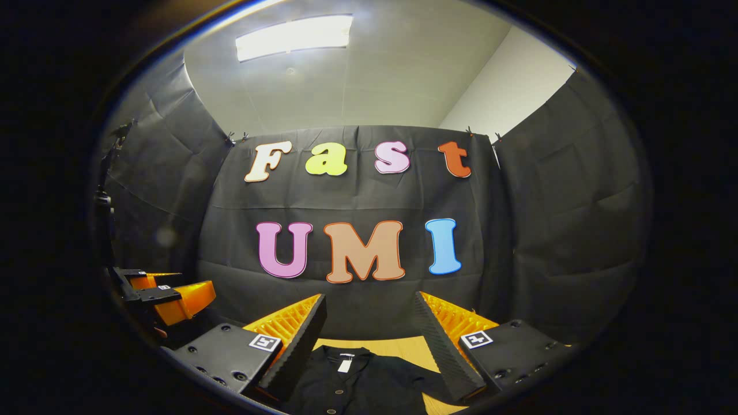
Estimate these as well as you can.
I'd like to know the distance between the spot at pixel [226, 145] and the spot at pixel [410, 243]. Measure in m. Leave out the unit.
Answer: 1.304
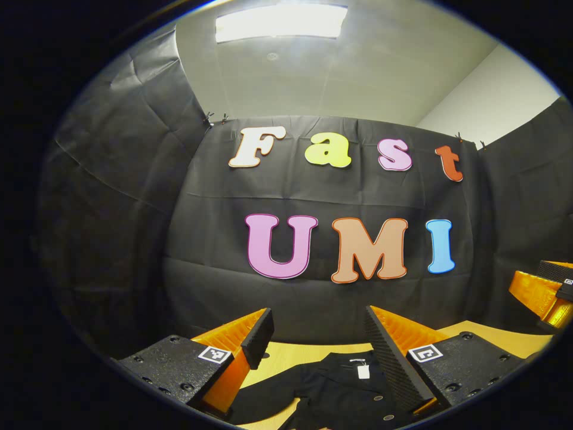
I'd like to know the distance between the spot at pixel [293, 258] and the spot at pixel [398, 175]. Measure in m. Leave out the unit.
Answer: 0.654
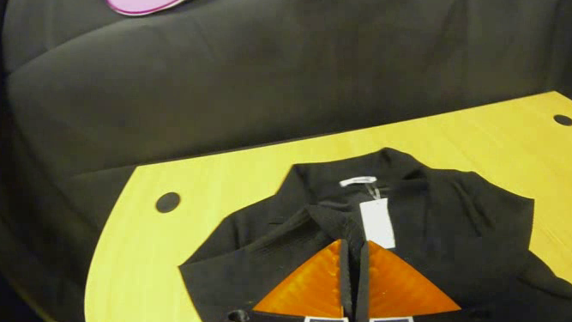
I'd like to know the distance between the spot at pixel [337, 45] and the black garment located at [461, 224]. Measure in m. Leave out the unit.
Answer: 0.394
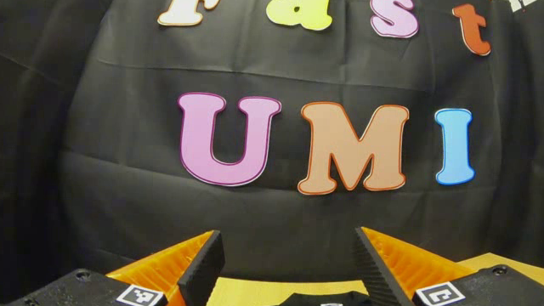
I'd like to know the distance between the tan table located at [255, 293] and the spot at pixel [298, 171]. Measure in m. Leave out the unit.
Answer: 0.411
